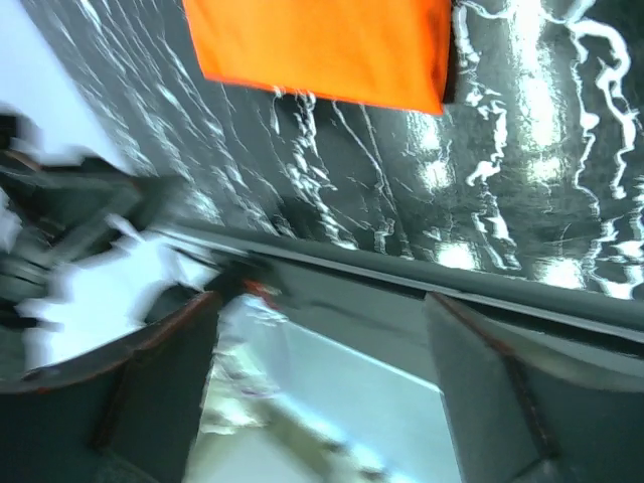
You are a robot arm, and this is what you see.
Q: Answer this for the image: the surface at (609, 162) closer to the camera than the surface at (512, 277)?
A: yep
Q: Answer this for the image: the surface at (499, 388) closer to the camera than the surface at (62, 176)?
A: yep
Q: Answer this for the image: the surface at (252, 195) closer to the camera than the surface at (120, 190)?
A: nope
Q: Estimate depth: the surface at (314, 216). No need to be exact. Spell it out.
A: fifteen inches
